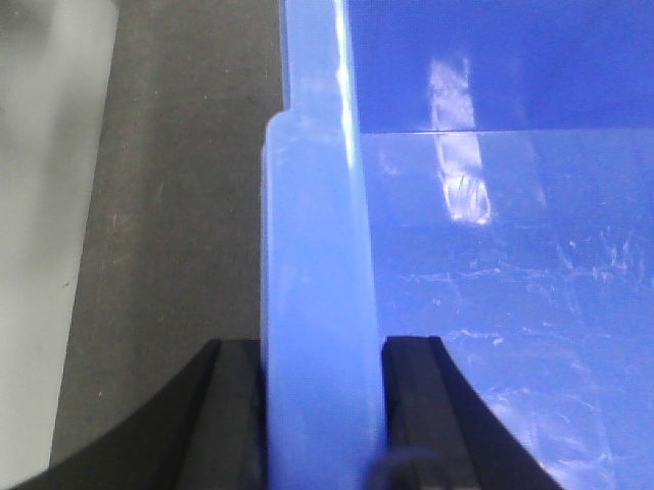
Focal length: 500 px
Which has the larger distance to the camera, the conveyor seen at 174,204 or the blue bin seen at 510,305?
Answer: the conveyor
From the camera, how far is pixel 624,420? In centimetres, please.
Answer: 26.2 cm
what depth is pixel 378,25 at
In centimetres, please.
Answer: 23.0 cm
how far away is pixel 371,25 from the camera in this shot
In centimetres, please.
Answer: 23.0 cm
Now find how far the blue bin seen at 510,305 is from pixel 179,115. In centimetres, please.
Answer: 39.8 cm
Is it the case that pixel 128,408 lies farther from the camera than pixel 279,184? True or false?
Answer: true
